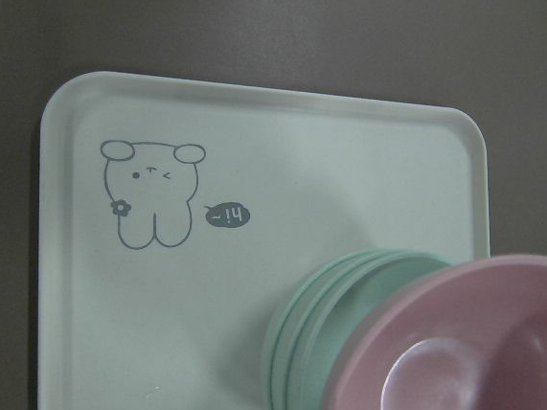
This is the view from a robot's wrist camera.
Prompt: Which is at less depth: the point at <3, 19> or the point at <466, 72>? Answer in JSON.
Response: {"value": "point at <3, 19>"}

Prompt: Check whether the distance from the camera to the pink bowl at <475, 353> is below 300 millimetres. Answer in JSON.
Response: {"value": true}

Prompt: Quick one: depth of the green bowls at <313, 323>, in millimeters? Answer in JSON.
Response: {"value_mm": 243}

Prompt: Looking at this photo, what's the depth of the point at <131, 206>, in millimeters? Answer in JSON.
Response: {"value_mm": 261}

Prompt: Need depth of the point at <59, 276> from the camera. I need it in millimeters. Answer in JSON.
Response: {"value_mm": 244}

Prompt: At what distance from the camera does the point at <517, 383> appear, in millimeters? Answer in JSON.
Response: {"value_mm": 223}

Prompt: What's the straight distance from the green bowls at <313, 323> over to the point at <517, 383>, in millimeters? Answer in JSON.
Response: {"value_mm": 108}

